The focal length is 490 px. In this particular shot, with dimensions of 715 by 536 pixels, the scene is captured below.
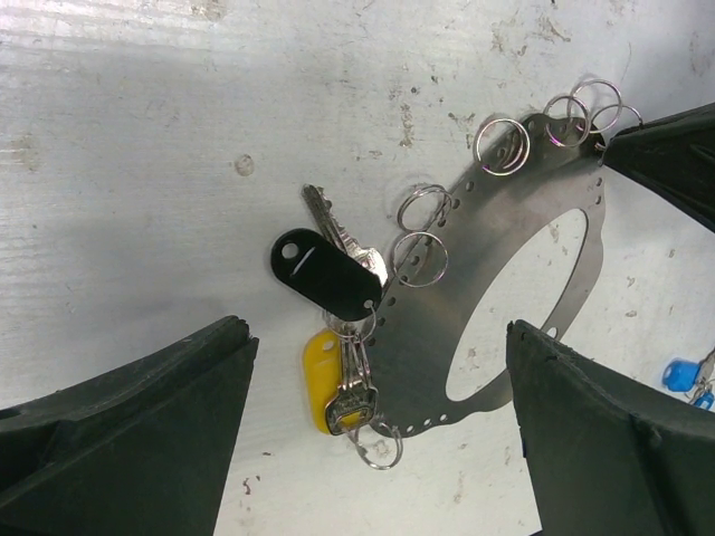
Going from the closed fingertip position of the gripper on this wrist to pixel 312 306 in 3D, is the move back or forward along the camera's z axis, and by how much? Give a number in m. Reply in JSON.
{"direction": "forward", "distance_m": 0.038}

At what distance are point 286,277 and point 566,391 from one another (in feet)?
0.36

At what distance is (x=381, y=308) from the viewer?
201mm

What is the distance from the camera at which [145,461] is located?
0.09 metres

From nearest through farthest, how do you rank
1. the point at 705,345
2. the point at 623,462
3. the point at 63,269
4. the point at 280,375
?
1. the point at 623,462
2. the point at 63,269
3. the point at 280,375
4. the point at 705,345

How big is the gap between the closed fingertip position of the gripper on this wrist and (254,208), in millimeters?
59

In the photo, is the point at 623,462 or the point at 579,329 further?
the point at 579,329

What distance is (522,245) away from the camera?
22.5 centimetres

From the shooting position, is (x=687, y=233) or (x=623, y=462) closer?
(x=623, y=462)

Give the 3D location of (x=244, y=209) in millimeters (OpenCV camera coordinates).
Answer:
(-37, -20, 165)

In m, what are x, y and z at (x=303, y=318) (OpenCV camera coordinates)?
(-0.020, 0.020, 0.188)

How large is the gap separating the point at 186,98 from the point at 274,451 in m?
0.14

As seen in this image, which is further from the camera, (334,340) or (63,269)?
(334,340)

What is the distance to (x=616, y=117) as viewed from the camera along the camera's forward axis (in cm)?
22.4

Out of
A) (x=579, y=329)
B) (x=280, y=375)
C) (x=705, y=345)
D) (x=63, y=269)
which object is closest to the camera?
(x=63, y=269)

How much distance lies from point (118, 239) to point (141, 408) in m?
0.08

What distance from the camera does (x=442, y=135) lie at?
0.19 metres

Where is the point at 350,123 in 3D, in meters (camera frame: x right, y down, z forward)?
(-0.002, -0.051, 0.171)

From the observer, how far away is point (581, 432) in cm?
8.4

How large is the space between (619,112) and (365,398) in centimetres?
18.1

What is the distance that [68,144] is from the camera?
0.14 meters

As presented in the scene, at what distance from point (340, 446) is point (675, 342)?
250mm

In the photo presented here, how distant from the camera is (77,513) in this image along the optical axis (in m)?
0.07

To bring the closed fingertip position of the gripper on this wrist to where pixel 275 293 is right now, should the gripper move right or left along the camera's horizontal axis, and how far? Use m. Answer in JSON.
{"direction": "left", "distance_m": 0.036}

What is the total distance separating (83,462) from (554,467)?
8.8cm

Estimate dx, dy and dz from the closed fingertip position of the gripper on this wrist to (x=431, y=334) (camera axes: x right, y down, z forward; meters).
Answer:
(0.028, 0.011, 0.069)

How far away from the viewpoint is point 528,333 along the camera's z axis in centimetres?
12.5
